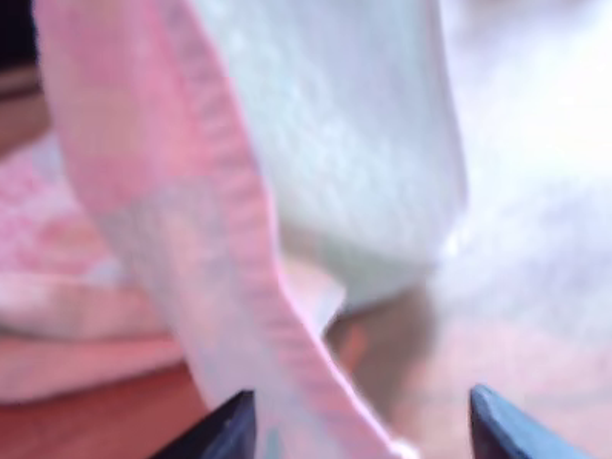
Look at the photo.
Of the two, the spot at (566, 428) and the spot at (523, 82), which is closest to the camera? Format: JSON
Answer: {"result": "spot at (566, 428)"}
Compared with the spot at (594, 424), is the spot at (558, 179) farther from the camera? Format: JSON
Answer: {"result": true}
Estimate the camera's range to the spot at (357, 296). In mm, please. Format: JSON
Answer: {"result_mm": 281}
